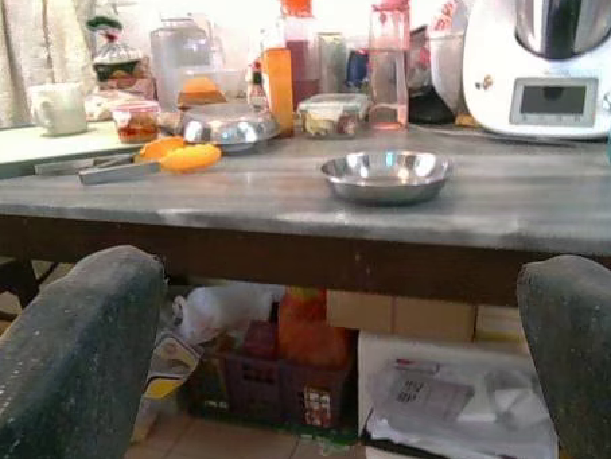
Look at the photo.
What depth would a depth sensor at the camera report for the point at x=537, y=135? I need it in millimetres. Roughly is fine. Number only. 831
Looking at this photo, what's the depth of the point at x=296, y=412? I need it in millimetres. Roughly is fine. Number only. 1283
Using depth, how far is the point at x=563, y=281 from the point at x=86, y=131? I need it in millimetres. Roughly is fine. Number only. 1050
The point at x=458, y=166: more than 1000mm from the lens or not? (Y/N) N
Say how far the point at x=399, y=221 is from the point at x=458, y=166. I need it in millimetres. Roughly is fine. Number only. 239
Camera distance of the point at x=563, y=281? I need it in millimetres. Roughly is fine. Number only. 86
